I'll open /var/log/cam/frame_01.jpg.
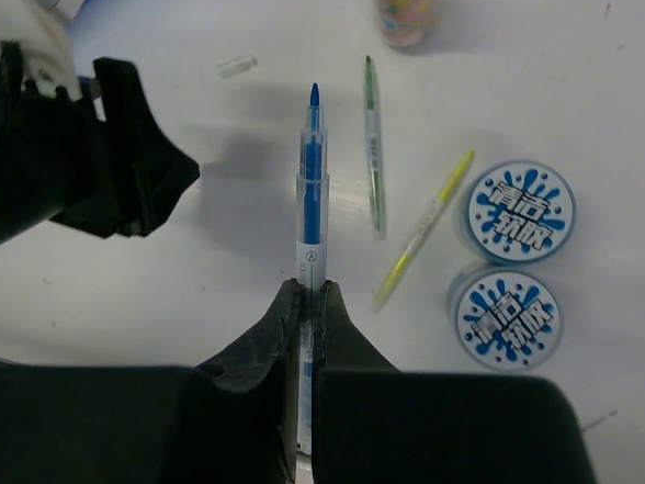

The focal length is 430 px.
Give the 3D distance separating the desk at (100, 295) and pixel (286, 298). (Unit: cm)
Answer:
About 33.4cm, straight-line.
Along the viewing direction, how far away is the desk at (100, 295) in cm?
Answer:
Looks like 39.5cm.
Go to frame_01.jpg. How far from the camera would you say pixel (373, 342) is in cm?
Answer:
The camera is 34.0cm from pixel (373, 342).
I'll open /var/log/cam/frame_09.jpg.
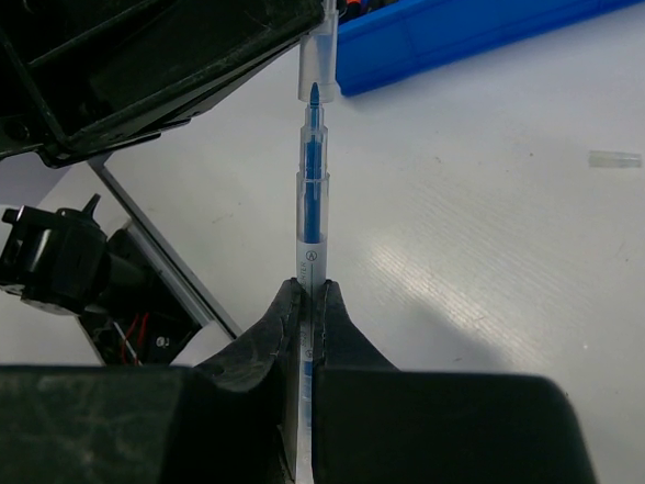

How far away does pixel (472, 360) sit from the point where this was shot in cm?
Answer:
Roughly 31.0cm from the viewpoint.
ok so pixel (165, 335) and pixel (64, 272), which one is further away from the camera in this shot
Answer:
Pixel (165, 335), I'd say.
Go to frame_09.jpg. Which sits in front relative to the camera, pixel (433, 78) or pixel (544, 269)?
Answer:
Pixel (544, 269), it seems.
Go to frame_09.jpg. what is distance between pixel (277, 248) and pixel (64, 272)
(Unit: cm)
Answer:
It's about 18.6cm.
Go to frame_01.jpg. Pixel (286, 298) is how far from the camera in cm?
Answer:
Depth: 12.4cm.
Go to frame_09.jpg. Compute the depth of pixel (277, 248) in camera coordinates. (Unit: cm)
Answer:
That's 42.9cm.
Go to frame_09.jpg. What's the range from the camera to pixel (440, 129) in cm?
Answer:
That's 39.9cm.
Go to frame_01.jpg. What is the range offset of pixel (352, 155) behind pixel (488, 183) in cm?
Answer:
The gap is 8.8cm.
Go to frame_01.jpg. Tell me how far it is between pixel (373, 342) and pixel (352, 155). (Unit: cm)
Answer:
15.0cm or so.
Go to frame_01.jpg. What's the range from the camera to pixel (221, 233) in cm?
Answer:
Close to 36.8cm.
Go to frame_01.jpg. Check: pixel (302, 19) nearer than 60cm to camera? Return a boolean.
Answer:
true
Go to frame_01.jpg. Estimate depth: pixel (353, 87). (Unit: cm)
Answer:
Maybe 34.3cm.
